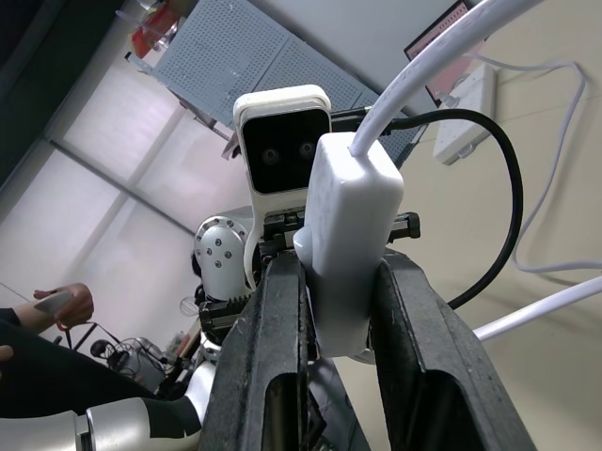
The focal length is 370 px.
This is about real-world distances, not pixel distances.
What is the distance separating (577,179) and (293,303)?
353mm

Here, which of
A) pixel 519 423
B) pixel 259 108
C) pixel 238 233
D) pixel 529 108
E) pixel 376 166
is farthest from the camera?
pixel 529 108

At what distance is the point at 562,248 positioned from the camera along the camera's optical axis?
0.951ft

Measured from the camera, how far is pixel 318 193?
0.272 ft

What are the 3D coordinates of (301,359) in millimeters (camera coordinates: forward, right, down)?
(59, 1, 21)

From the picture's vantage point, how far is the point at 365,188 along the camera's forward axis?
0.234 feet

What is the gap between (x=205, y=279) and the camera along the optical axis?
0.304 metres

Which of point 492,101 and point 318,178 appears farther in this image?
point 492,101

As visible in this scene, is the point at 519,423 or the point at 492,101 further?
the point at 492,101

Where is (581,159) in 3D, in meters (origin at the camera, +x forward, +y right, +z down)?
(0.326, 0.254, -0.059)

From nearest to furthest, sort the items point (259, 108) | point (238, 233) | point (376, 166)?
1. point (376, 166)
2. point (259, 108)
3. point (238, 233)

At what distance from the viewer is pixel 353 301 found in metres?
0.087

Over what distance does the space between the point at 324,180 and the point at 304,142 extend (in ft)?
0.330

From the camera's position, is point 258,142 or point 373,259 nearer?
point 373,259

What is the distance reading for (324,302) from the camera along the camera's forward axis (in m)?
0.087

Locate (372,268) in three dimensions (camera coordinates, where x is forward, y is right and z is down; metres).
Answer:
(0.082, 0.017, 0.009)

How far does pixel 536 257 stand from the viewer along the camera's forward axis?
0.308m

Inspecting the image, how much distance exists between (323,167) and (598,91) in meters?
0.413

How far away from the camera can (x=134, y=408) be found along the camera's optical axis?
1.062ft

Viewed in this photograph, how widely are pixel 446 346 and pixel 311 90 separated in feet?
0.458

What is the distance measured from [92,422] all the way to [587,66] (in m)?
0.589

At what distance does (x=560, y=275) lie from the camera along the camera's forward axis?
275 millimetres

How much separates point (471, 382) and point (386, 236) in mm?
32
